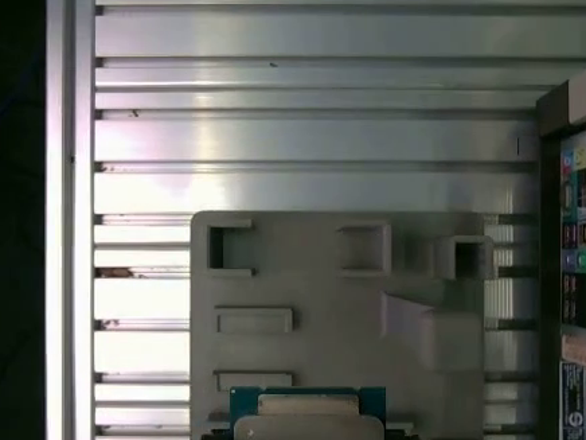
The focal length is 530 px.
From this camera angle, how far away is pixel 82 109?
0.400m

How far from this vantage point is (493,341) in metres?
0.397

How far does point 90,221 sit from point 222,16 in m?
0.184

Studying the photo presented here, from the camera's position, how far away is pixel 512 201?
40.5 cm

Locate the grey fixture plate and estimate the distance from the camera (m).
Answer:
(320, 306), 0.389 m

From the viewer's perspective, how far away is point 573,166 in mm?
373

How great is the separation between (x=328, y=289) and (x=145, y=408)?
0.538ft

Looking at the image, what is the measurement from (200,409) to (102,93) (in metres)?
0.247

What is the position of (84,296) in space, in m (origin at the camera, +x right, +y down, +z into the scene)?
(-0.157, 0.058, 0.391)

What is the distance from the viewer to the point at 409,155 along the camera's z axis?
0.405m

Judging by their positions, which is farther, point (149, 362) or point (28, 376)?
point (28, 376)

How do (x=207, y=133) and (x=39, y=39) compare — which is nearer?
(x=207, y=133)

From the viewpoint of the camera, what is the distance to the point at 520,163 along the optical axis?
0.408 meters

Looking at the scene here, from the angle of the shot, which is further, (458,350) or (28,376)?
(28,376)

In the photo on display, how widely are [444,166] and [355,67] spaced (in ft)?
0.328

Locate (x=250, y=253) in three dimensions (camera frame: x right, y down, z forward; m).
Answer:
(-0.031, 0.025, 0.391)

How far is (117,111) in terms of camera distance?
1.334 ft

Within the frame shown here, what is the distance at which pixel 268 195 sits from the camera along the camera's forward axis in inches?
15.74
